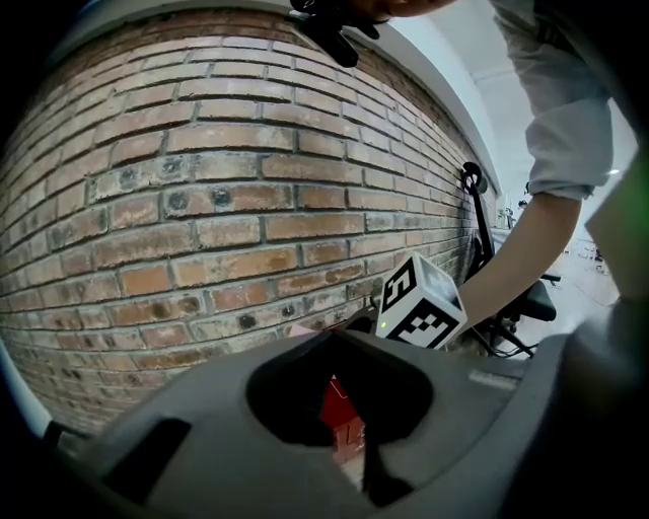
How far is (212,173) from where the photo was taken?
20.4cm

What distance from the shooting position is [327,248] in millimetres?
338

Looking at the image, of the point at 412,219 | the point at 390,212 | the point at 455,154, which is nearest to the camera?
the point at 390,212

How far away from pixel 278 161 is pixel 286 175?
0.103 ft

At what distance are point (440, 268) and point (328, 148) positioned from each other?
0.748 metres

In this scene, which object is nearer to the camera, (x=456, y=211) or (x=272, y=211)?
(x=272, y=211)

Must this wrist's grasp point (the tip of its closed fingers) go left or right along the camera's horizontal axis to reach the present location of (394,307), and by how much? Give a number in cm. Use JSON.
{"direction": "right", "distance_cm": 5.5}

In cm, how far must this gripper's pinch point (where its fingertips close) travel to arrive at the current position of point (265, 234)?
22.3

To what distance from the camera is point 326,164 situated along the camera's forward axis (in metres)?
0.300

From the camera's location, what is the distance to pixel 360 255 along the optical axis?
390 mm

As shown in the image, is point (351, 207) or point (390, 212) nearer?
point (351, 207)

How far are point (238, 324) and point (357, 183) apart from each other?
411 millimetres

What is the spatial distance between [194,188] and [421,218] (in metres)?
0.653

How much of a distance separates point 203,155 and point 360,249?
38.8 centimetres

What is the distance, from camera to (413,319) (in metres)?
0.116

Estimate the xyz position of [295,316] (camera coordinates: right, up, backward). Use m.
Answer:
(-0.071, -0.134, -0.330)

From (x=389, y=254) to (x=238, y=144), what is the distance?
463mm

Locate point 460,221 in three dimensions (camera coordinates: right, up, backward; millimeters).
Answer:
(827, 225, -757)

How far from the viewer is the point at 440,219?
0.596m

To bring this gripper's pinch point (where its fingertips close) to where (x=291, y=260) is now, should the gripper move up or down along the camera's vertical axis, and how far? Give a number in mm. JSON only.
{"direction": "up", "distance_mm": 49}

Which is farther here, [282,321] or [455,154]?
[455,154]

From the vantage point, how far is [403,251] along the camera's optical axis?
0.480 m

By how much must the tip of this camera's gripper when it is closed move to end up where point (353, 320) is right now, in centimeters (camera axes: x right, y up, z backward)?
(3.2, -4.4, -11.4)

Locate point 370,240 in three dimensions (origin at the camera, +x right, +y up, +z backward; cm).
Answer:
(11.6, 4.6, -39.9)

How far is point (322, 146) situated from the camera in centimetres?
28.8

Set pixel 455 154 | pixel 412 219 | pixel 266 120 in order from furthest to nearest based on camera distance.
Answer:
pixel 455 154 → pixel 412 219 → pixel 266 120

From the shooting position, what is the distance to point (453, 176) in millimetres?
640
